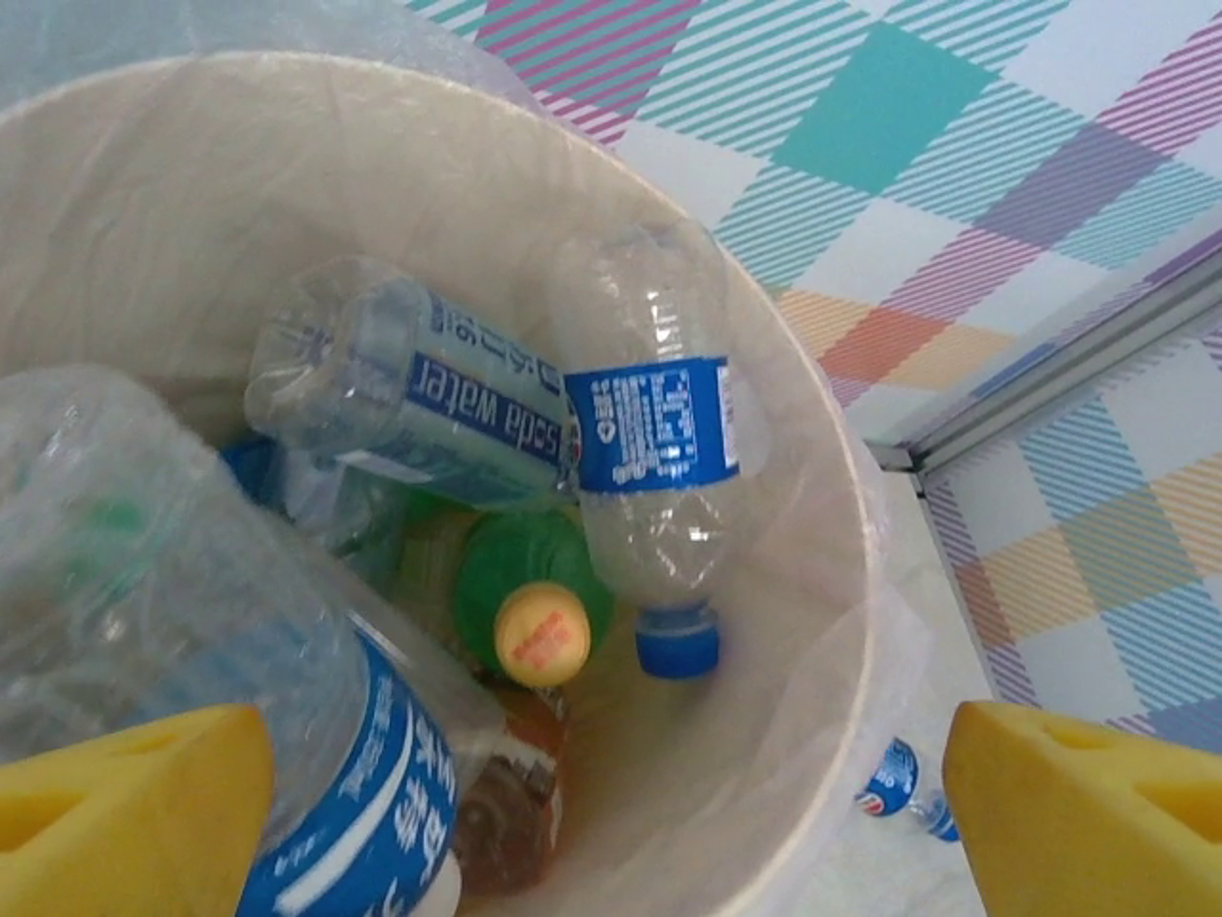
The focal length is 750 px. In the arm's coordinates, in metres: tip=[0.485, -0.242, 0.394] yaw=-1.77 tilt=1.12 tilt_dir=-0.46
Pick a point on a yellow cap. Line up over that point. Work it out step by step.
Yellow cap: at (535, 616)
Where the gripper would land: (421, 834)
Gap right in the picture ≈ 0.037 m
Gap up in the picture ≈ 0.068 m
Picture right, in the arm's axes = (cos(yaw), sin(yaw)) = (cos(-1.77), sin(-1.77)) = (-0.198, -0.980)
Picture up, in the arm's axes = (-sin(yaw), cos(yaw)) = (0.980, -0.198)
Move = gap right × picture right + gap up × picture up = 0.037 × (-0.198, -0.980) + 0.068 × (0.980, -0.198) = (0.059, -0.050) m
New position = tip + move = (0.485, -0.242) + (0.059, -0.050) = (0.544, -0.292) m
Length of the move = √(0.059² + (-0.050)²) = 0.077 m
Lined up to begin with (within 0.02 m)? 0.077 ≥ 0.02, so no
